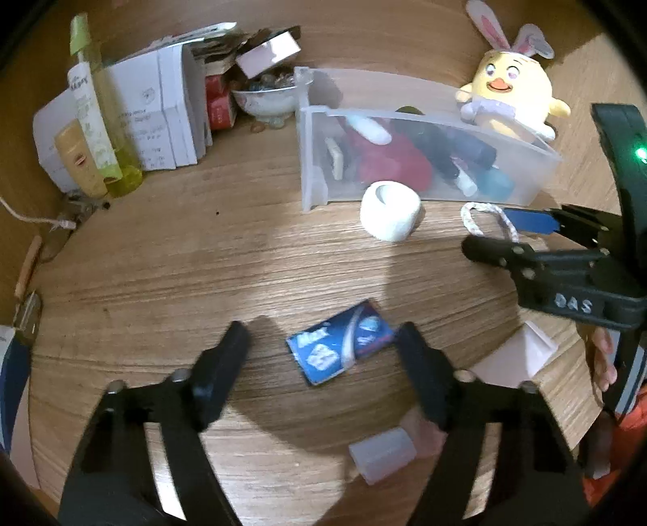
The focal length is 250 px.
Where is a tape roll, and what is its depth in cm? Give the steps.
Location: (389, 208)
Edges: (362, 200), (415, 221)
Apparent size = √((415 − 362)² + (221 − 200)²) = 57 px
Actual size ≈ 3.7 cm
Depth = focal length × actual size / apparent size = 250 × 3.7 / 57 = 16.2 cm
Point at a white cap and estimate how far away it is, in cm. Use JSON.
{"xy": [387, 452], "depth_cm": 8.7}
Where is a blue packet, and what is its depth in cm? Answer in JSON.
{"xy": [331, 346], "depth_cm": 11.3}
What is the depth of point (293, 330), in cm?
12.6
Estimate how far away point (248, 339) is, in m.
0.107
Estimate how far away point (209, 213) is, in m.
0.178
